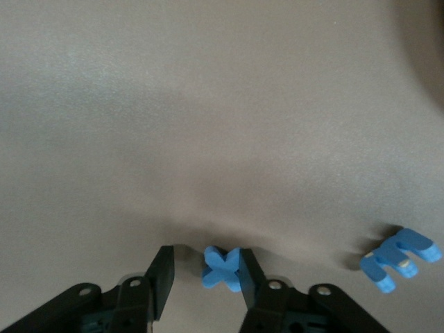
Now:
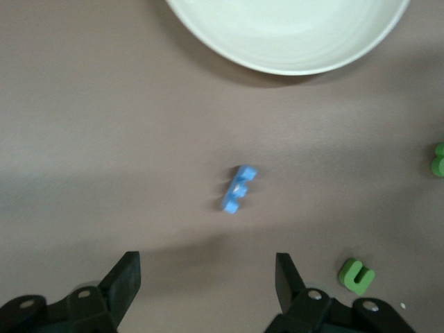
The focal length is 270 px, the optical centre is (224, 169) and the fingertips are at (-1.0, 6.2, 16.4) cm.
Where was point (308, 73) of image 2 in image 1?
out of view
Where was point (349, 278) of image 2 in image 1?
out of view
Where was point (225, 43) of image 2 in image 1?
out of view
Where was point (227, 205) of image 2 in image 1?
[382, 279]
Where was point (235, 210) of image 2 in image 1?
[390, 290]
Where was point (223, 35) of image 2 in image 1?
out of view
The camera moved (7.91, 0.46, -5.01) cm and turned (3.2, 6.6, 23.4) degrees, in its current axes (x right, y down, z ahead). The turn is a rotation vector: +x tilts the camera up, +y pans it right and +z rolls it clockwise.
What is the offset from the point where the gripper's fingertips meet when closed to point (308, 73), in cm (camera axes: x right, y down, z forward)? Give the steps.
Match in image 1: out of view, so can't triangulate
Depth ≈ 19.1 cm
Right of the camera = (x − centre x) × depth ÷ focal length = (308 − 224) × 19.1 ÷ 270 = 5.9 cm
Down from the camera = (y − centre y) × depth ÷ focal length = (73 − 169) × 19.1 ÷ 270 = -6.8 cm
Offset = (right, down, depth) − fingertips = (5.9, -6.8, 19.1) − (-1.0, 6.2, 16.4) = (6.9, -13.0, 2.7) cm
Would closing now pinch that exact spot? no
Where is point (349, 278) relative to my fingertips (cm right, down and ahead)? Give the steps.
Match in image 1: out of view, so can't triangulate
Depth ≈ 21.8 cm
Right of the camera = (x − centre x) × depth ÷ focal length = (349 − 224) × 21.8 ÷ 270 = 10.1 cm
Down from the camera = (y − centre y) × depth ÷ focal length = (278 − 169) × 21.8 ÷ 270 = 8.8 cm
Offset = (right, down, depth) − fingertips = (10.1, 8.8, 21.8) − (-1.0, 6.2, 16.4) = (11.1, 2.6, 5.4) cm
Would closing now pinch that exact spot? no
